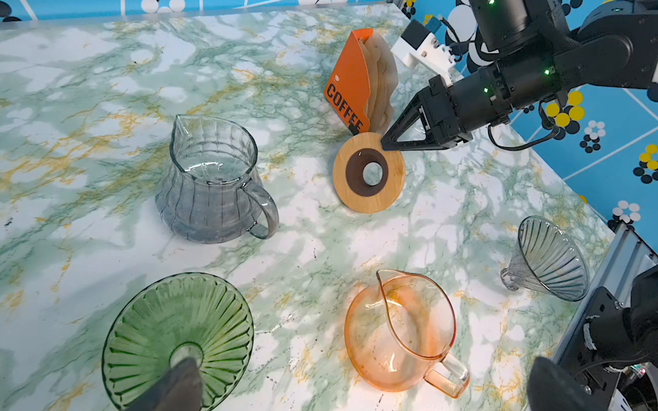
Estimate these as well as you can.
Q1. Is the spot at (630, 310) less than 90 centimetres away from where the picture was taken?
A1. yes

Q2. Depth of the spot at (282, 309) from the viewer? Say it as you would aloud.
A2. thirty-seven centimetres

Q3. Determine the distance from the spot at (565, 170) to the spot at (298, 294). Say it as you would aloud.
A3. sixty-six centimetres

Q4. When you look at this picture and think about how far things are from the camera, which would you say is nearer, the spot at (70, 306) or the spot at (549, 291)?
A4. the spot at (70, 306)

